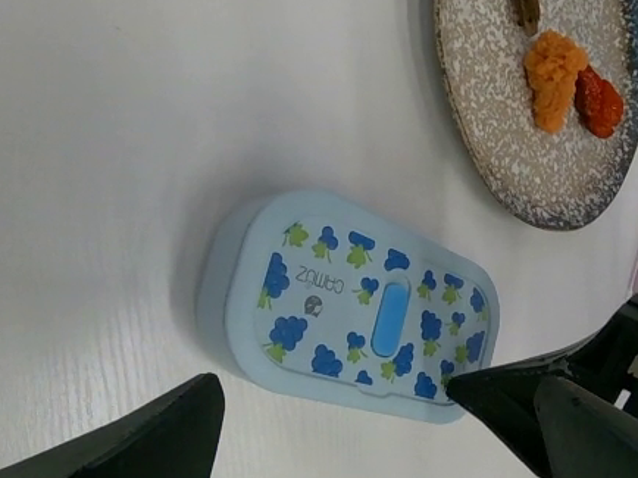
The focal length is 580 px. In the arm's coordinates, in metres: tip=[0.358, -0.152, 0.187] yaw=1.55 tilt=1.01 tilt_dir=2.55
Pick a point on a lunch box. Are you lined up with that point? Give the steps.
Lunch box: pixel (350, 325)
Going straight down, the gripper lands at: (156, 331)
Gap right in the picture ≈ 0.081 m
Gap up in the picture ≈ 0.003 m
Picture right, in the arm's axes = (cos(yaw), sin(yaw)) = (cos(1.55), sin(1.55)) = (0.021, 1.000)
Picture up, in the arm's axes = (-sin(yaw), cos(yaw)) = (-1.000, 0.021)
Move = gap right * picture right + gap up * picture up = 0.081 * (0.021, 1.000) + 0.003 * (-1.000, 0.021) = (-0.001, 0.081) m
Target = tip + move = (0.358, -0.152) + (-0.001, 0.081) = (0.357, -0.071) m
Length of the move = sqrt((-0.001)^2 + 0.081^2) = 0.081 m
Lined up (within 0.02 m)? 0.081 >= 0.02, so no
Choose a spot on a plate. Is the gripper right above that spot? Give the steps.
Plate: pixel (522, 146)
Going straight down, the gripper lands at: (156, 331)
Gap right in the picture ≈ 0.270 m
Gap up in the picture ≈ 0.127 m
Picture right, in the arm's axes = (cos(yaw), sin(yaw)) = (cos(1.55), sin(1.55)) = (0.021, 1.000)
Picture up, in the arm's axes = (-sin(yaw), cos(yaw)) = (-1.000, 0.021)
Move = gap right * picture right + gap up * picture up = 0.270 * (0.021, 1.000) + 0.127 * (-1.000, 0.021) = (-0.121, 0.273) m
Target = tip + move = (0.358, -0.152) + (-0.121, 0.273) = (0.237, 0.121) m
Length of the move = sqrt((-0.121)^2 + 0.273^2) = 0.299 m
Lined up (within 0.02 m)? 0.299 >= 0.02, so no
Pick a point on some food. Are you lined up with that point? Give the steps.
Food: pixel (554, 77)
Going straight down, the gripper lands at: (156, 331)
Gap right in the picture ≈ 0.269 m
Gap up in the picture ≈ 0.172 m
Picture right, in the arm's axes = (cos(yaw), sin(yaw)) = (cos(1.55), sin(1.55)) = (0.021, 1.000)
Picture up, in the arm's axes = (-sin(yaw), cos(yaw)) = (-1.000, 0.021)
Move = gap right * picture right + gap up * picture up = 0.269 * (0.021, 1.000) + 0.172 * (-1.000, 0.021) = (-0.166, 0.273) m
Target = tip + move = (0.358, -0.152) + (-0.166, 0.273) = (0.192, 0.121) m
Length of the move = sqrt((-0.166)^2 + 0.273^2) = 0.320 m
Lined up (within 0.02 m)? 0.320 >= 0.02, so no
